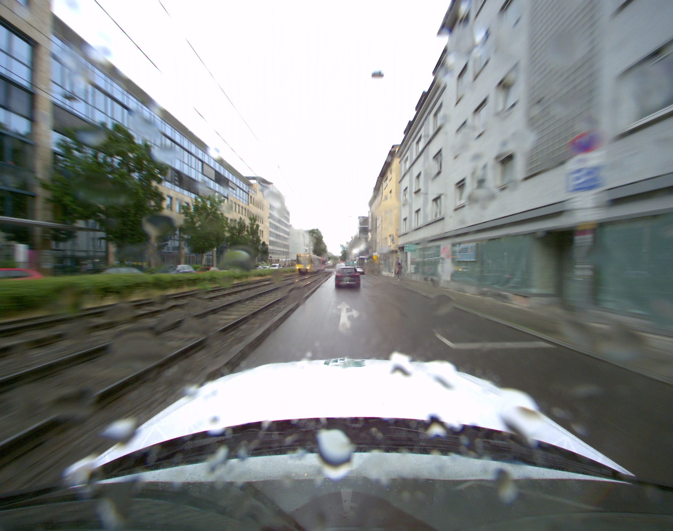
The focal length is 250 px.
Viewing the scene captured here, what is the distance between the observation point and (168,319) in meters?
7.21

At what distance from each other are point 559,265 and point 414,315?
5.20 m

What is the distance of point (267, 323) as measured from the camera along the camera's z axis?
6.21 m

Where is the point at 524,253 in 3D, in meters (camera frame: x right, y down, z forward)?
(6.36, -0.35, 8.73)

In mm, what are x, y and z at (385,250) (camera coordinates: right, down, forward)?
(5795, -1742, 33185)

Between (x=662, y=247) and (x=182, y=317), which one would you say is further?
(x=182, y=317)

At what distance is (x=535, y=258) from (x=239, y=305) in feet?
35.6

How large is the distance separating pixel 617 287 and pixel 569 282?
2516 millimetres

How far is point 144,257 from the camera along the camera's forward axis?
87.1 ft

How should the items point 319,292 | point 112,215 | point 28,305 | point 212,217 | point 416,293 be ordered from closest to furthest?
point 28,305 < point 416,293 < point 319,292 < point 112,215 < point 212,217

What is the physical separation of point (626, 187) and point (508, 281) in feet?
15.5

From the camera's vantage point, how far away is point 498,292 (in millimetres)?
9904

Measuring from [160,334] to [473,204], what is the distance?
12576 mm

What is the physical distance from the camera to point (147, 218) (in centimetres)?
1993

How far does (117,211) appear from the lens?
17055 millimetres

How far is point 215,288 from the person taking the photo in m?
15.9

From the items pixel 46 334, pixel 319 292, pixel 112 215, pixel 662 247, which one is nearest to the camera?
pixel 662 247

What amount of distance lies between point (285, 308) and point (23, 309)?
23.0 feet

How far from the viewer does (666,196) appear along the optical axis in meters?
4.83

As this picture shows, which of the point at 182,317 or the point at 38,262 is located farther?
the point at 38,262

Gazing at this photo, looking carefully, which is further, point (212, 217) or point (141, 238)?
point (212, 217)

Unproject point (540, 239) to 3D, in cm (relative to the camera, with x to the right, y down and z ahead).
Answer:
(661, -81, 836)

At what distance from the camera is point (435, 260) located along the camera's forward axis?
55.4ft
